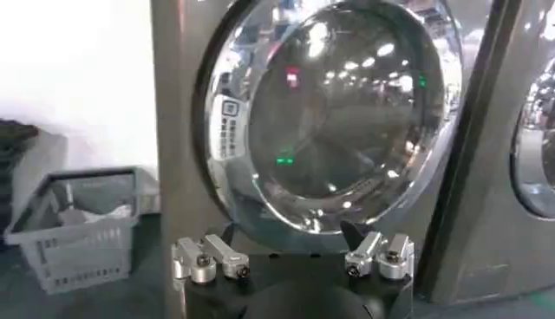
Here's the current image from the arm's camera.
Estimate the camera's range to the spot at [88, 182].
About 1080 mm.

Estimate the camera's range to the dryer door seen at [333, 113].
About 607 mm.

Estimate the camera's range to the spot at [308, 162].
About 631 mm.

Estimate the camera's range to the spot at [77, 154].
About 1096 mm.

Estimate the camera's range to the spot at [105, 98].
About 1060 mm.

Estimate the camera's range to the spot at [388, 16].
About 526 mm.

